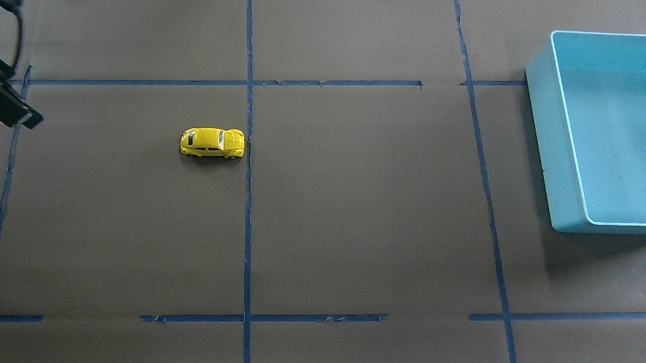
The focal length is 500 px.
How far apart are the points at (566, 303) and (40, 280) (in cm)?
81.2
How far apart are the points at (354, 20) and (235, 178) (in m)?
0.382
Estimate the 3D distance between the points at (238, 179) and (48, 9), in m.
0.496
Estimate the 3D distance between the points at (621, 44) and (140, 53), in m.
0.835
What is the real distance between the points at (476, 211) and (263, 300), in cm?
37.8
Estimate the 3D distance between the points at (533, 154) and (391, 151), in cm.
24.2
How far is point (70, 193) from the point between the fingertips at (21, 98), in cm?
23.5
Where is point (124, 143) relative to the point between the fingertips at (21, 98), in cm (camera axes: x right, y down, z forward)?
7.3, 5.8, 21.9
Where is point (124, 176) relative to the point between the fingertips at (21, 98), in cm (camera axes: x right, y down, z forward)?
7.8, 11.3, 19.9
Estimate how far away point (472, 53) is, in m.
0.924
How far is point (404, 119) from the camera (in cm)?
87.8
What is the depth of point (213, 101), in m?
0.887
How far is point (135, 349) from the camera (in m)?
0.739
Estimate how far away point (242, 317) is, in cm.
75.7
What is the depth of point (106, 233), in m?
0.799
